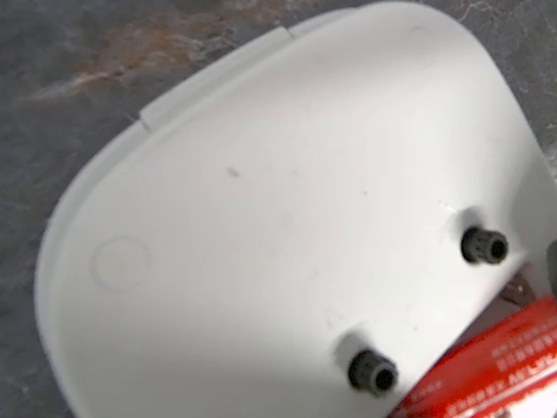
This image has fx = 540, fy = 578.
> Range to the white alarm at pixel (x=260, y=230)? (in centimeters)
9.8 cm
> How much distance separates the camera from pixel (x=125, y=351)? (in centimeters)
9.6 cm
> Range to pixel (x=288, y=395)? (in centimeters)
9.9 cm
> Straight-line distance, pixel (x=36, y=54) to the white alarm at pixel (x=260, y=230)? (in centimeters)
5.3 cm
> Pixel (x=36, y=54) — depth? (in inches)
4.4 in
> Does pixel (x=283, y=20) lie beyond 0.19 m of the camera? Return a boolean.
False
